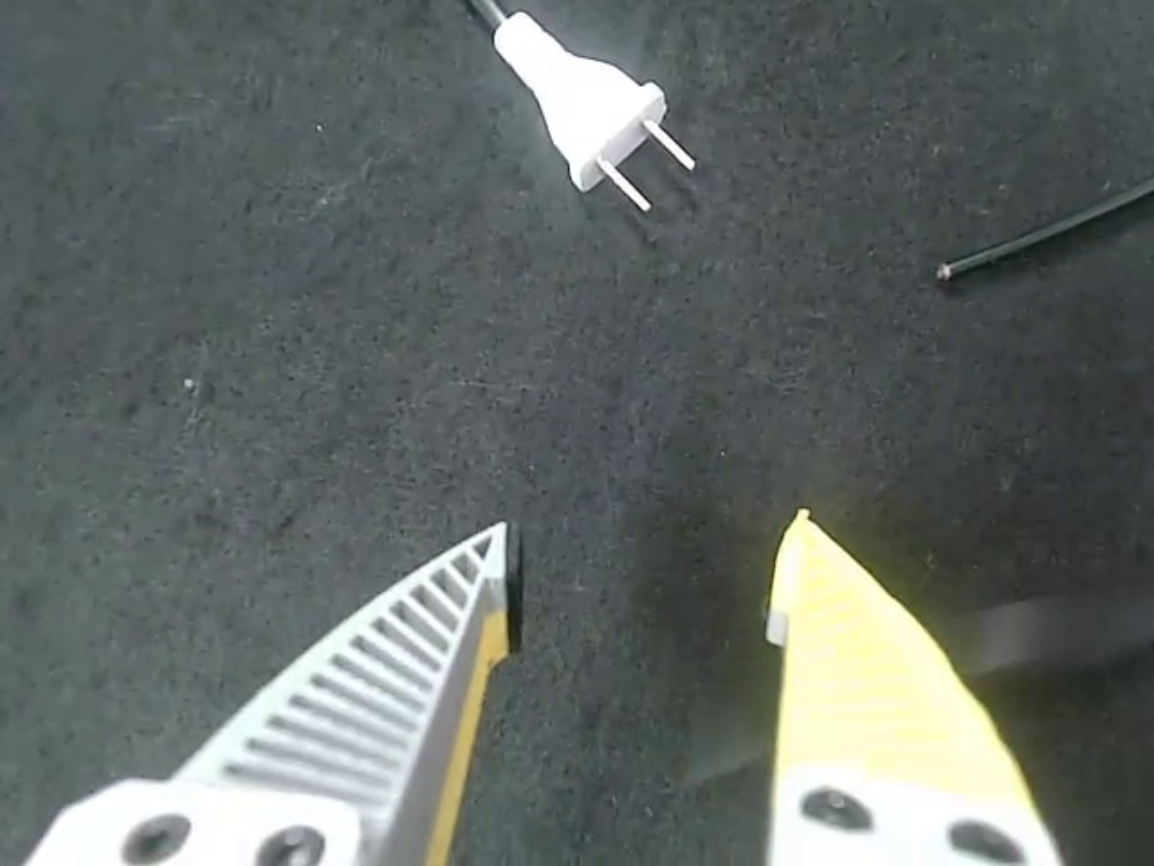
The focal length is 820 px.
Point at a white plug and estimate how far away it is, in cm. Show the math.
Location: (599, 112)
Edge pixels: (549, 130), (635, 81)
Size in the image = √((635 − 549)² + (130 − 81)²) = 99 px
Real size ≈ 2.0 cm
Depth = focal length × real size / size in the image = 820 × 2.0 / 99 = 16.6 cm
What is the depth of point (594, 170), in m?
0.17
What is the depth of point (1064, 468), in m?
0.17
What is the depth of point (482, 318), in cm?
17.5
